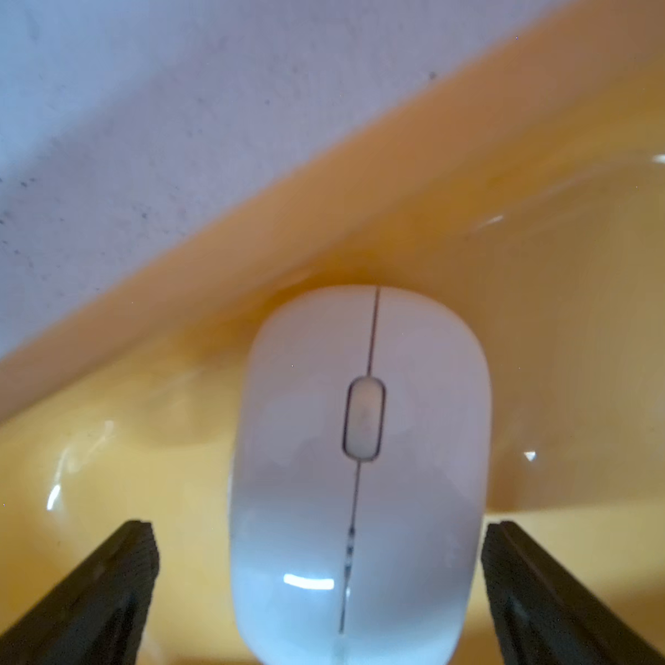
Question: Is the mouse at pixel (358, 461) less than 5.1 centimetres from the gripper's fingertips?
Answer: Yes

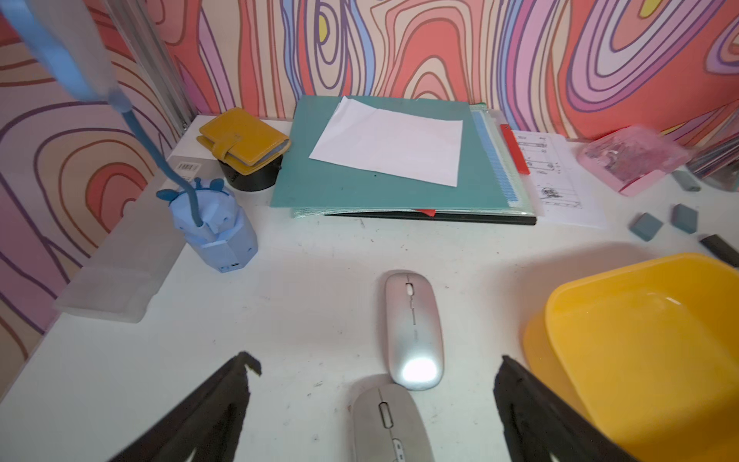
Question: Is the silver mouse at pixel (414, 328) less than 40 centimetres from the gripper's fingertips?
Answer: Yes

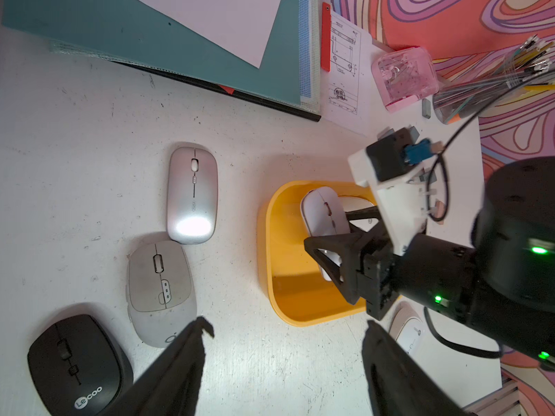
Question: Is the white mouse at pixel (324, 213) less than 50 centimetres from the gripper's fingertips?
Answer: Yes

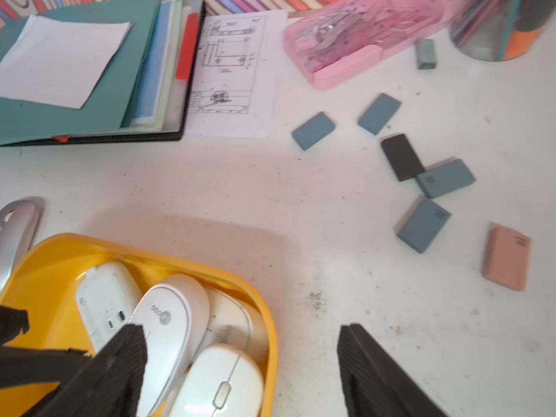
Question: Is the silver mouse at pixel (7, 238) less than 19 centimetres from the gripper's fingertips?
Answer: No

